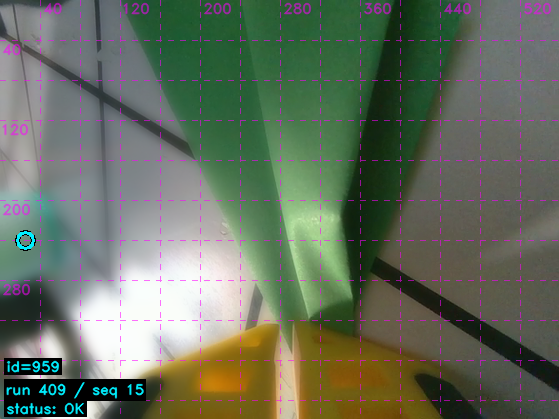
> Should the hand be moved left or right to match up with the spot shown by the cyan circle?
Hmm, left.
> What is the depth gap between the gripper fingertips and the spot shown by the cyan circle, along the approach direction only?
Roughly 0.12 metres.
